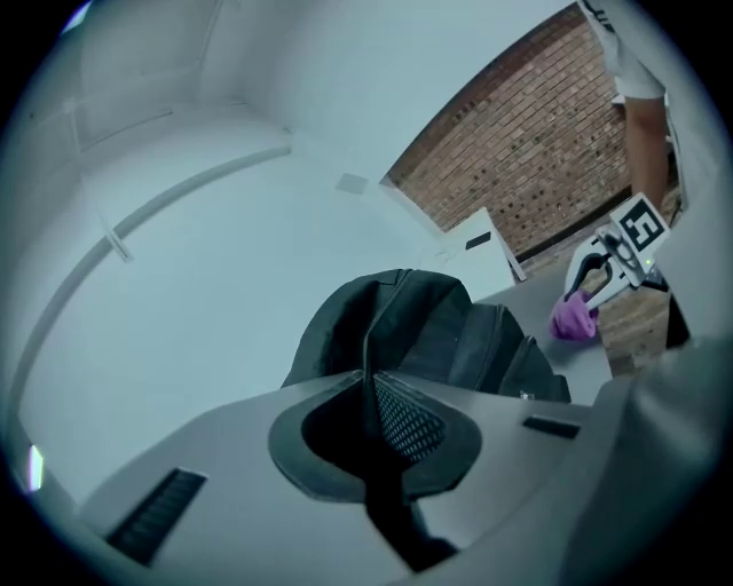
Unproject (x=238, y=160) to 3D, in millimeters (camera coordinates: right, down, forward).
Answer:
(-732, -738, 741)

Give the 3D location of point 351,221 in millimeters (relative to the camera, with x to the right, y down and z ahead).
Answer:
(-89, -432, 1094)

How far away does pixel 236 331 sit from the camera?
52.8cm

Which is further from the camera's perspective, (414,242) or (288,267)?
(414,242)

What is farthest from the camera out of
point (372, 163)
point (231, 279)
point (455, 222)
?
point (455, 222)

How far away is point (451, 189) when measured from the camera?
3.813 feet

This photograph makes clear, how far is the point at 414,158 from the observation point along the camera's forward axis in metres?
1.108

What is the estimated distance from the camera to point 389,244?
1217 mm

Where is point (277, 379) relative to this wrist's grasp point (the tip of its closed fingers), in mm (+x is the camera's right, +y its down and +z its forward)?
(-320, 279, 433)

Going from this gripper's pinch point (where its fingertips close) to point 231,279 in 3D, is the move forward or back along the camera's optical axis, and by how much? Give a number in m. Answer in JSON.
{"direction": "forward", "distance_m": 0.472}

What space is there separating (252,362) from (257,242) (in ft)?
1.672

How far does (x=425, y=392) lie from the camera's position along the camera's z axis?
7.6 centimetres

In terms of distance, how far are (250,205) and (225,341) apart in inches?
26.11

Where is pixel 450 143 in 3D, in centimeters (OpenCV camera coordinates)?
(60.3, -101.0, 93.5)

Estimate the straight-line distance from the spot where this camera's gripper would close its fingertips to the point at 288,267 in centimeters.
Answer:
73.5

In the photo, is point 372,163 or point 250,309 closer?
point 250,309

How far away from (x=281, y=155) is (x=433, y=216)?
130.4 cm

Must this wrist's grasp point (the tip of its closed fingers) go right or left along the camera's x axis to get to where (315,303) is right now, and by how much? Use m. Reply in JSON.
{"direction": "left", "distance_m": 0.224}

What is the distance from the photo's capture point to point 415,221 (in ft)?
4.175

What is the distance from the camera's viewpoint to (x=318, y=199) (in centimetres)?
101.9

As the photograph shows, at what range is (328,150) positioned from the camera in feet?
3.676

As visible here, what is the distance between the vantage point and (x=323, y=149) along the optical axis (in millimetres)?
1119

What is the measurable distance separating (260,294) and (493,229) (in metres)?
1.176

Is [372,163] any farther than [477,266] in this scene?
Yes

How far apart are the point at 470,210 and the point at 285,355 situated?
157.1 centimetres

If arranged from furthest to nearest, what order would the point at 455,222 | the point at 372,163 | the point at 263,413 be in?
the point at 455,222
the point at 372,163
the point at 263,413

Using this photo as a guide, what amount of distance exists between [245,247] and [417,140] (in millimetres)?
1310
